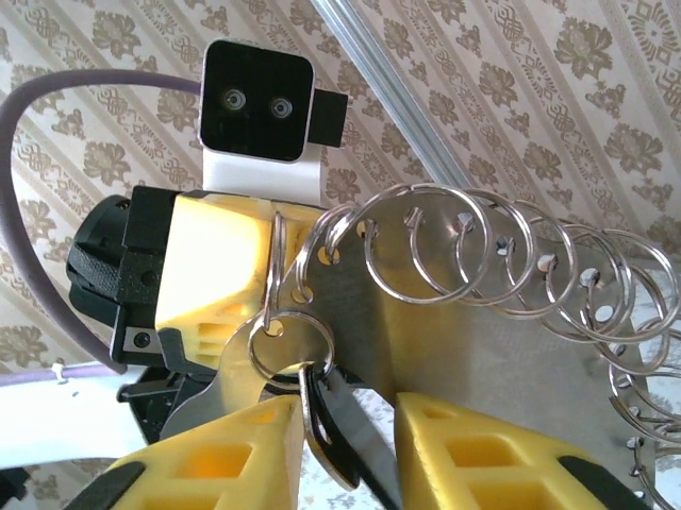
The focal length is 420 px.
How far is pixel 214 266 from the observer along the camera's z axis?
0.09m

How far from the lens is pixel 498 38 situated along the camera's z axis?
1.719 feet

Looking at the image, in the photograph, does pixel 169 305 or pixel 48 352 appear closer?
pixel 169 305

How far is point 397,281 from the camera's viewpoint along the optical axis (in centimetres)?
9.3

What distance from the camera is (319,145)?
17.4 centimetres

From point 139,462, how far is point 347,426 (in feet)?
0.14

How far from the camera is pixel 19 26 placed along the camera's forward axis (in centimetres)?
59.3

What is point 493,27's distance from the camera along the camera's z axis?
51.8cm

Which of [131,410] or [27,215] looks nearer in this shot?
[131,410]

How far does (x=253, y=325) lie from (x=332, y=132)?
0.361 ft

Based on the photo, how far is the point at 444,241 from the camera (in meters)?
0.09

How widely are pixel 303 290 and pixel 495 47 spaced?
56.9 centimetres

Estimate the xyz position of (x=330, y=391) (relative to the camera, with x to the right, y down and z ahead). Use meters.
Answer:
(-0.003, 0.030, 0.090)

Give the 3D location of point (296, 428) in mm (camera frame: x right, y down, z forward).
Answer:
(-9, 35, 83)

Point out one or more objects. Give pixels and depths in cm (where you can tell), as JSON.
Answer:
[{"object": "small ring", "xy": [252, 345]}, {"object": "keys", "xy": [350, 424], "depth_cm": 8.9}, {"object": "keyring", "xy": [309, 376]}]

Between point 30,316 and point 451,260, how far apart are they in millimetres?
753

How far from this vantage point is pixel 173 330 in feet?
0.33
